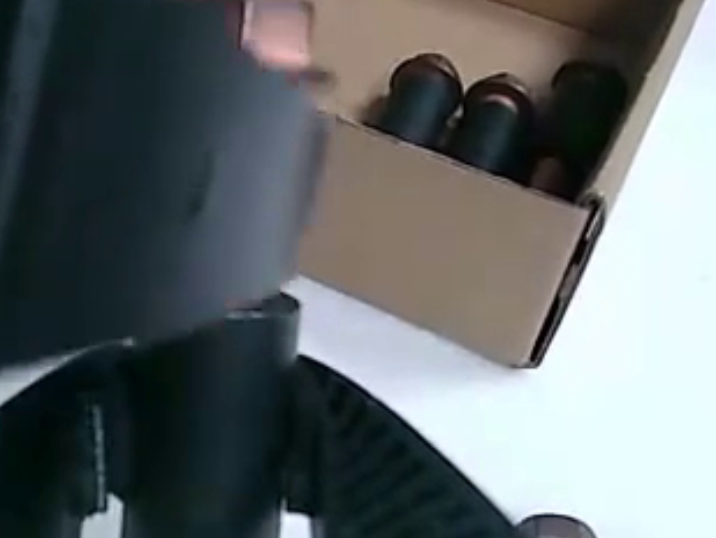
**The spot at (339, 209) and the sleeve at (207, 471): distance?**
About 132 mm, straight-line.

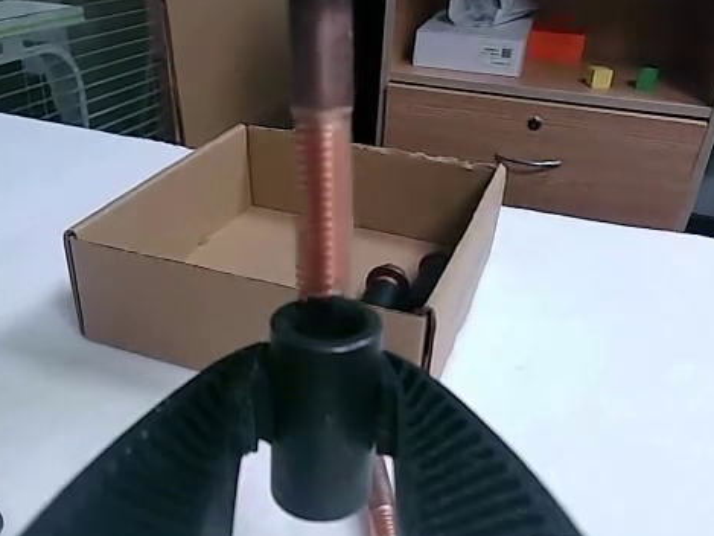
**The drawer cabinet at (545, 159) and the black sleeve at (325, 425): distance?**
About 1076 mm, straight-line.

